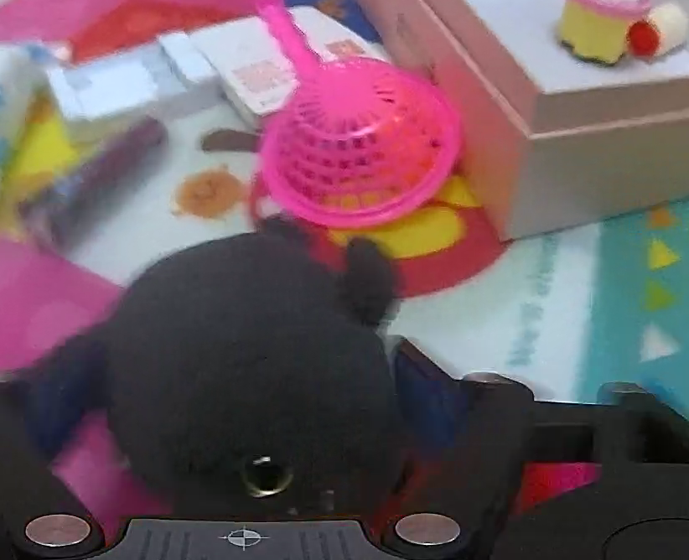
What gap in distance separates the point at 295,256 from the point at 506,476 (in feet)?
0.257

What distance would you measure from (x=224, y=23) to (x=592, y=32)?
20.9cm

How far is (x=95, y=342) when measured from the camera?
12.6 centimetres

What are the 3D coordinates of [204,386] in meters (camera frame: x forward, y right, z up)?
(0.118, -0.026, -0.021)

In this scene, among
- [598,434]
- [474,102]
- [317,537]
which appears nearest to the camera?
[317,537]

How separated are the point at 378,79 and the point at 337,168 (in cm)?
4.2

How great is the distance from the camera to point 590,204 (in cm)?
23.2

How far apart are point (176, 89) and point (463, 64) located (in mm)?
135

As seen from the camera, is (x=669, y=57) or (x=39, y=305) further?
(x=669, y=57)

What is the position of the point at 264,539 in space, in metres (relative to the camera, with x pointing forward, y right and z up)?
(0.064, -0.008, -0.029)

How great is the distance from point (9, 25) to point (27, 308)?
0.784 ft

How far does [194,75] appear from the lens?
276mm

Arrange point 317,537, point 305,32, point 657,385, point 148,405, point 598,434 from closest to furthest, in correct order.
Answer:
point 317,537 → point 598,434 → point 148,405 → point 657,385 → point 305,32

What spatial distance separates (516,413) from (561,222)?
159mm

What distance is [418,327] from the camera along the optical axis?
210mm

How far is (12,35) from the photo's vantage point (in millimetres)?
326

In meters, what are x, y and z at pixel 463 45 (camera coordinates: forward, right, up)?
(0.228, 0.049, 0.089)

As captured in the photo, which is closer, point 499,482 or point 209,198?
point 499,482

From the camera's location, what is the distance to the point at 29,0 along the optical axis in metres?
0.359

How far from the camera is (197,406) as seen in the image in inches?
4.56

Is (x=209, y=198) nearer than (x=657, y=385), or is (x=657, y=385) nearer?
(x=657, y=385)

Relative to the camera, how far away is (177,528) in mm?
64

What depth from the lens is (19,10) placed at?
0.350 m
